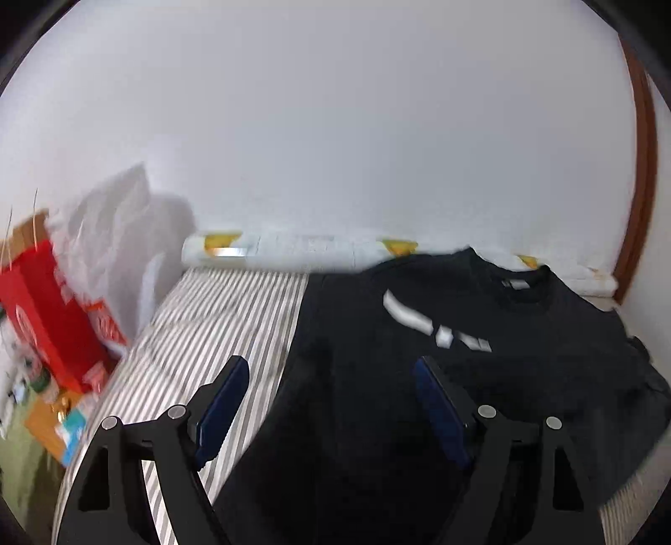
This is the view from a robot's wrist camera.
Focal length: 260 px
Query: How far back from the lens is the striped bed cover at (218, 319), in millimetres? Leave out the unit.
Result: 250
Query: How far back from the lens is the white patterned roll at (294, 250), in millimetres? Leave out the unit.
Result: 347
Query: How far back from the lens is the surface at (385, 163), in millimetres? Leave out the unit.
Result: 328
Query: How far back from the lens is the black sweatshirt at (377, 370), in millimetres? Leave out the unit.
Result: 194
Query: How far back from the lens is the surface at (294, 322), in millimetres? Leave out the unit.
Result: 253
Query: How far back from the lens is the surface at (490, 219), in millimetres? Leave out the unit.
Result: 349
